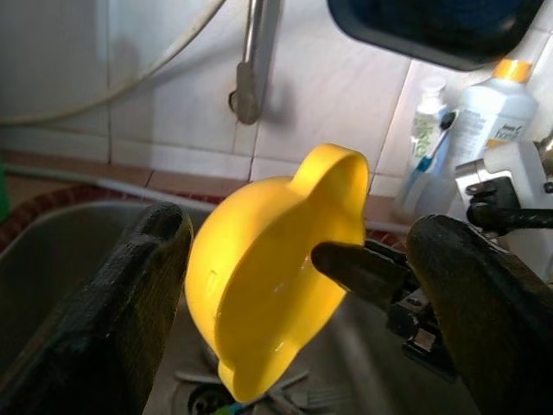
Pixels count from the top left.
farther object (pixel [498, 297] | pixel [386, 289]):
pixel [386, 289]
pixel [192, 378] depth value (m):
0.385
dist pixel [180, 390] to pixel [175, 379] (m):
0.015
